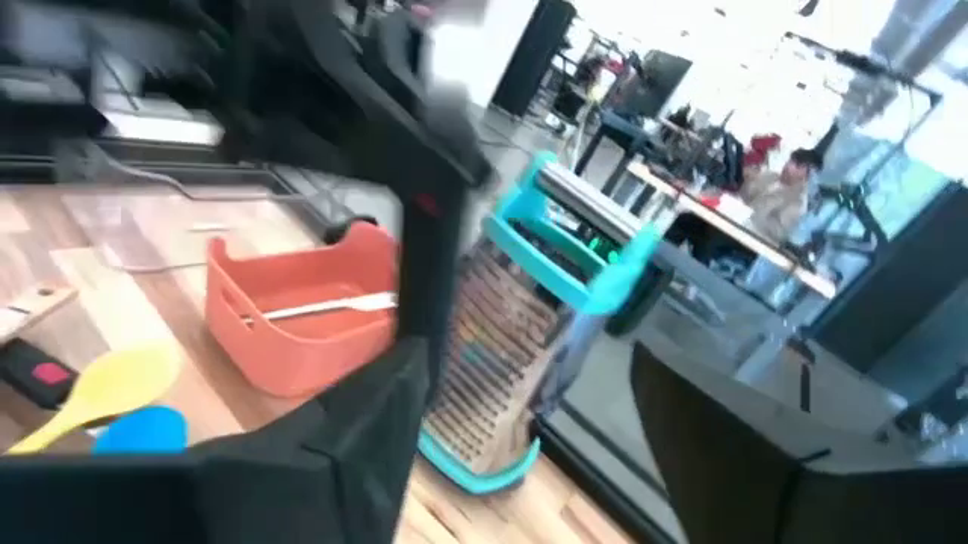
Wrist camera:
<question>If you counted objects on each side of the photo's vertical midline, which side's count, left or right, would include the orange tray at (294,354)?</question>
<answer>left</answer>
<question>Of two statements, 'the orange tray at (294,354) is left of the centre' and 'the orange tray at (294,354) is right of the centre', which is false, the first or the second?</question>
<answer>the second</answer>
